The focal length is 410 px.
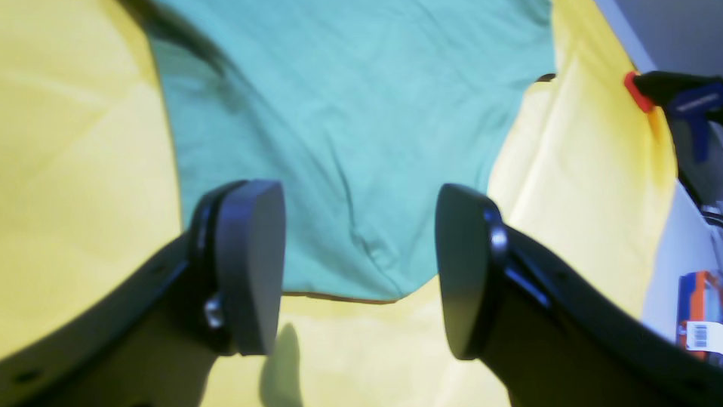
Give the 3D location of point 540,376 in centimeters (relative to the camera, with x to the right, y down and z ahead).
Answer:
(3.2, 3.1, 7.3)

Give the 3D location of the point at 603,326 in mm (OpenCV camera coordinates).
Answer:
(37, 19, 62)

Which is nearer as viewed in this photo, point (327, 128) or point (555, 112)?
point (327, 128)

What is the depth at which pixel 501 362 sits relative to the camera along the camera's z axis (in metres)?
0.085

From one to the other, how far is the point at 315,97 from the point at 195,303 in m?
0.210

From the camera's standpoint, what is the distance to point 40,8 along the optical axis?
0.202 metres

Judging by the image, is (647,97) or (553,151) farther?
(647,97)

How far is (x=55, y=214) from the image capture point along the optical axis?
182mm

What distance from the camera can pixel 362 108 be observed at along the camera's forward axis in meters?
0.296

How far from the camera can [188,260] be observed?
0.269 ft

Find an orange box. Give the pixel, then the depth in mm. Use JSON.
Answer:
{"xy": [704, 322], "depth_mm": 536}

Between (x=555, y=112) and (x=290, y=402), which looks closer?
(x=290, y=402)

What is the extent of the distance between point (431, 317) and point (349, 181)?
11.0 cm

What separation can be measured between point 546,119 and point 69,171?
1.342 feet

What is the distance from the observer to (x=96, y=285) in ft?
0.600

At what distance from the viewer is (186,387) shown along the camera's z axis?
81 millimetres

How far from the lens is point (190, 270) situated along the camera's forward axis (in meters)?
0.082

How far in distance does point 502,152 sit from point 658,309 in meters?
0.308
